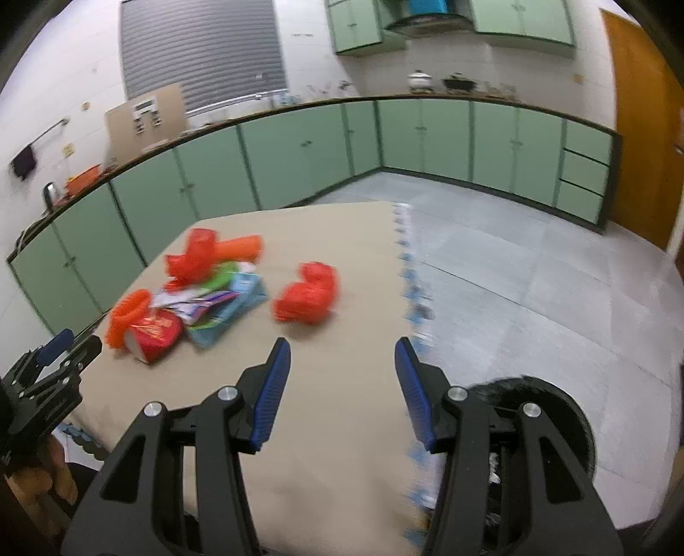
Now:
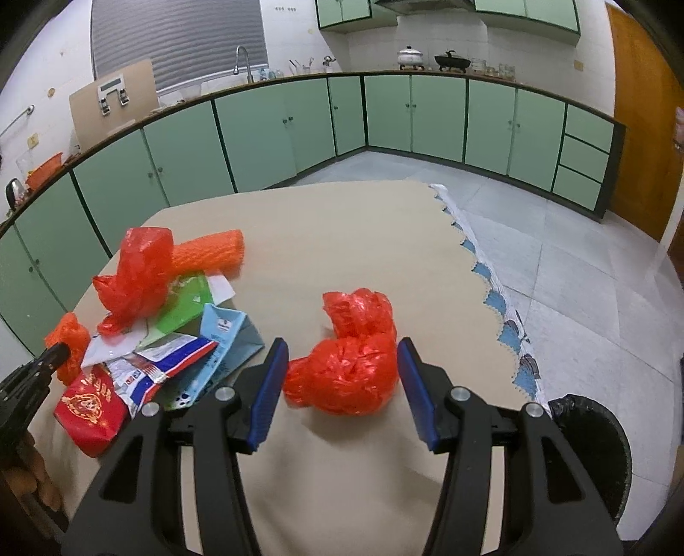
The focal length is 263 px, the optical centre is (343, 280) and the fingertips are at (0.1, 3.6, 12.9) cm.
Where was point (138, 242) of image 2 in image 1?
[198, 235]
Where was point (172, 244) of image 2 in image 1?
[216, 242]
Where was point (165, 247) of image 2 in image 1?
[212, 243]
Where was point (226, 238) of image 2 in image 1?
[252, 238]
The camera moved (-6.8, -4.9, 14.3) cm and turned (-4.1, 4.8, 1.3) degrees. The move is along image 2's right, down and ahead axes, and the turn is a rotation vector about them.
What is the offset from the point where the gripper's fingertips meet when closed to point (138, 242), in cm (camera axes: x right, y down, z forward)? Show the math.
In image 1: (198, 235)
Lens distortion: too large to triangulate
Depth ≈ 16.4 cm
Right of the camera ≈ -16.7 cm
Down from the camera ≈ -3.1 cm
Offset = (right, down, depth) - fingertips = (-16.7, -3.1, 16.4) - (0.1, 3.6, 12.9) = (-16.8, -6.7, 3.5) cm
If I closed now, would that point be between the fingertips? no
